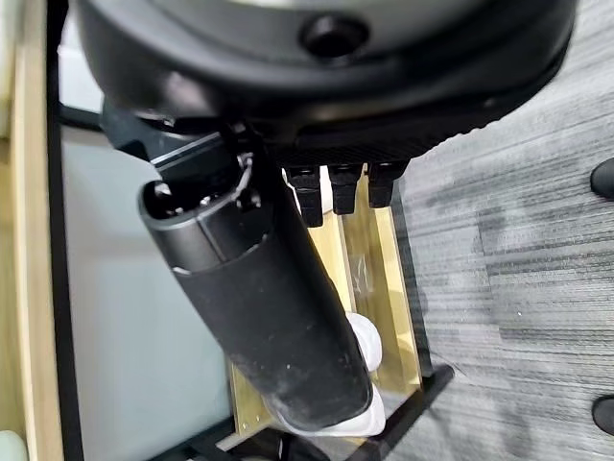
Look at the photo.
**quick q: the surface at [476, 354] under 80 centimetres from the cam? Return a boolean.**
True

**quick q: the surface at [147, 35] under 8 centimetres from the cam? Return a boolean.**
True

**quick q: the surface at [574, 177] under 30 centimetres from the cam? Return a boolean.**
False

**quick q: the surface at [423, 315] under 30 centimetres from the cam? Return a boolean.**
False

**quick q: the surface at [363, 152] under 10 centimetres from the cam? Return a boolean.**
True

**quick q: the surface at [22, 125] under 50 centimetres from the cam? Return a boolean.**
True

